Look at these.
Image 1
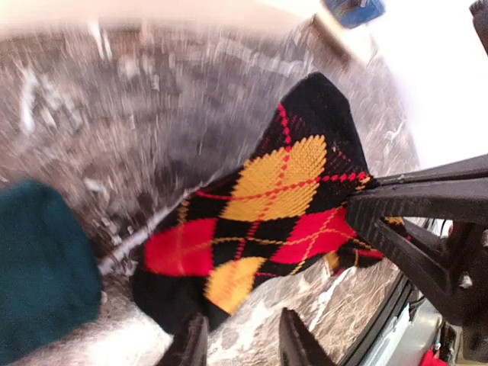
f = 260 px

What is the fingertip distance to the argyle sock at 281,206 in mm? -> Approx. 50mm
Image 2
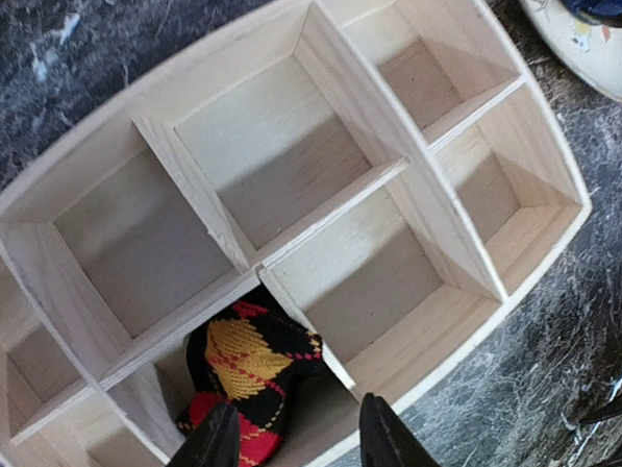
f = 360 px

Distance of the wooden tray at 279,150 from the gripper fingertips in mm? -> Approx. 117mm
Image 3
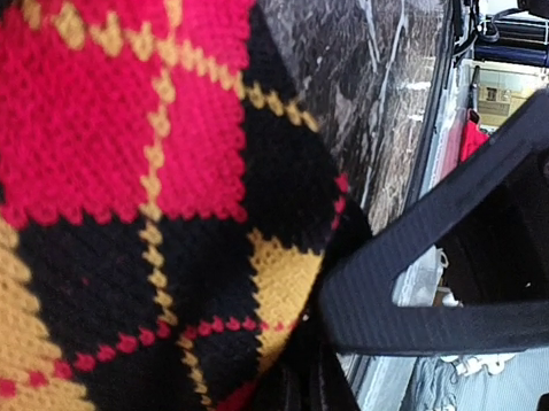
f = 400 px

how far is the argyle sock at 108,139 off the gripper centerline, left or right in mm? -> Left: 23mm
